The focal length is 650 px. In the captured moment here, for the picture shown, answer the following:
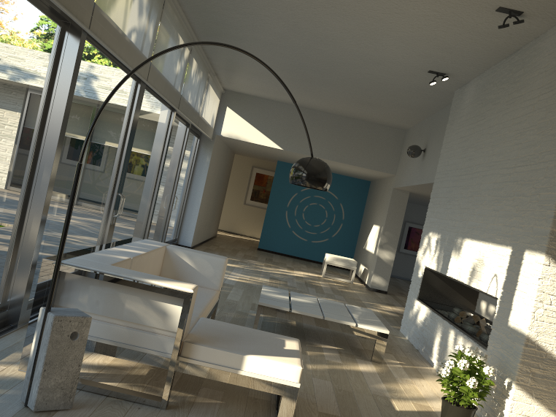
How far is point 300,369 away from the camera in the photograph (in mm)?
3577

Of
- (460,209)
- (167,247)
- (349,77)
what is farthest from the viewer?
(349,77)

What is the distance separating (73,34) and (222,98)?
771 cm

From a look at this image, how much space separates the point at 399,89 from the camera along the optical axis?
865cm

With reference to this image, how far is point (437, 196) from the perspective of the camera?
7.66m

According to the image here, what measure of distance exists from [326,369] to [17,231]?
2.58 metres

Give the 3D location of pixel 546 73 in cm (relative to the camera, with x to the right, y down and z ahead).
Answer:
(209, -105, 504)

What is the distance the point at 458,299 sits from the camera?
755 centimetres

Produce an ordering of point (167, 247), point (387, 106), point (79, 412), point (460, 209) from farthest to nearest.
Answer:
point (387, 106) → point (460, 209) → point (167, 247) → point (79, 412)

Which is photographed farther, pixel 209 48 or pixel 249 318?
pixel 209 48

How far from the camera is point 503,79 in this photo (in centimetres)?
610

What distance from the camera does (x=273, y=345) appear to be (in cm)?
394

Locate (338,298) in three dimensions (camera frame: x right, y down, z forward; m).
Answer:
(0.93, 1.37, 9.90)

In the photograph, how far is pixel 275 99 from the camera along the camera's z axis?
11.9 m

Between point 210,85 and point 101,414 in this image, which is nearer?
point 101,414

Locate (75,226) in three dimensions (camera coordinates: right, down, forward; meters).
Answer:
(-1.66, 0.14, 5.31)

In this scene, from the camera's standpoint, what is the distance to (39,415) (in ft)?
10.0

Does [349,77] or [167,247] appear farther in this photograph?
[349,77]

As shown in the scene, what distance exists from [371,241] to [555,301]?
8.85 m

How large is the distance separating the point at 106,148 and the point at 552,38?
12.4 feet

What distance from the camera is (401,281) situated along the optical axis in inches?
624

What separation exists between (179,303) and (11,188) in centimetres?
144

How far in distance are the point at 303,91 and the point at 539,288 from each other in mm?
6674
